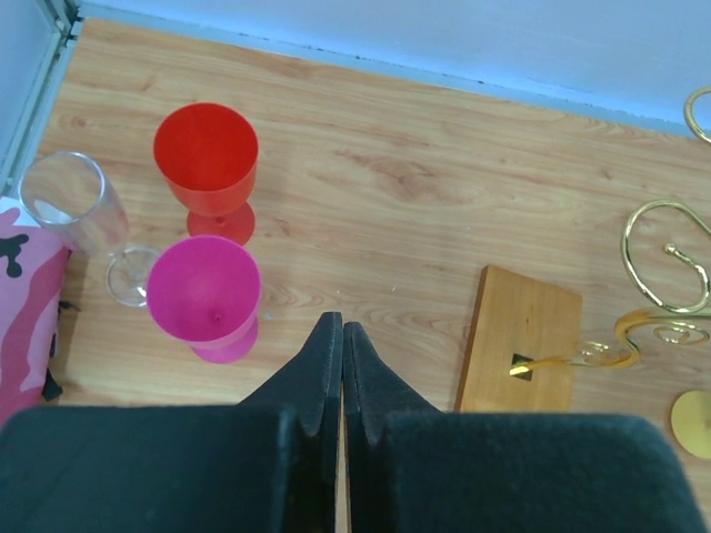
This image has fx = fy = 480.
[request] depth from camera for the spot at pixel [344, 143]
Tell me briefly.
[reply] Roughly 598 millimetres from the viewpoint.
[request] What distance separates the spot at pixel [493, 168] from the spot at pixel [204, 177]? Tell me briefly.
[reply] It's about 364 millimetres.
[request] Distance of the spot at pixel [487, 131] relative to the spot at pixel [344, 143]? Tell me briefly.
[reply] Around 195 millimetres, point to point.
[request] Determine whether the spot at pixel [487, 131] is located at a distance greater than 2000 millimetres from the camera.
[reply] nope
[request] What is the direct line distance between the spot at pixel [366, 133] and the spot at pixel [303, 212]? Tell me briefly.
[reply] Close to 137 millimetres.
